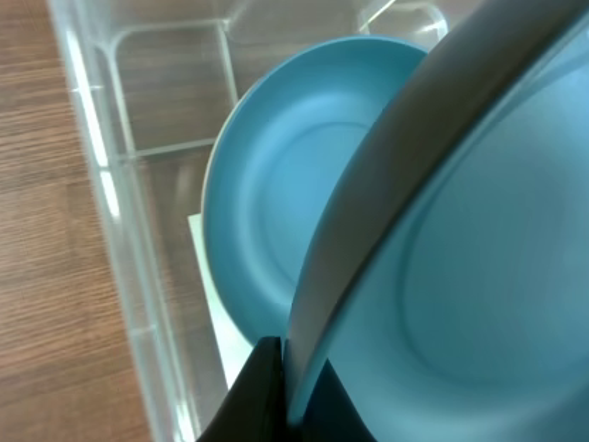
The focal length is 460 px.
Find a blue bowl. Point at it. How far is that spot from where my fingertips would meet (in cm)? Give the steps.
Where the fingertips would meet: at (289, 359), depth: about 9.5 cm
Blue bowl: at (302, 118), depth: about 27.8 cm
Forward = object depth - fingertip depth = 27.8 - 9.5 = 18.3 cm
Right of the fingertips: about 0.6 cm
Down from the fingertips: about -8.1 cm
Distance = sqrt(forward^2 + right^2 + down^2) = sqrt(18.3^2 + 0.6^2 + (-8.1)^2) = 20.0 cm
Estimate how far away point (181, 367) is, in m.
0.290
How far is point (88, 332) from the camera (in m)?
0.272
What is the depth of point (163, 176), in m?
0.285
